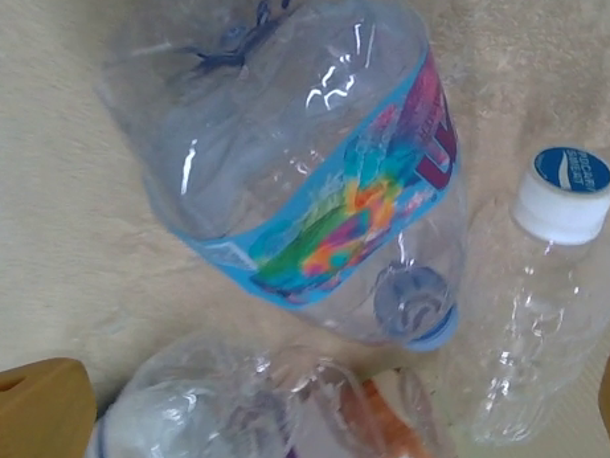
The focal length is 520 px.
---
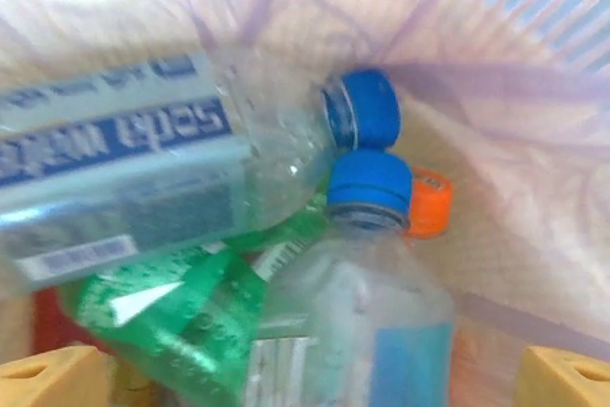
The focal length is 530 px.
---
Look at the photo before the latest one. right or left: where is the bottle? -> Right.
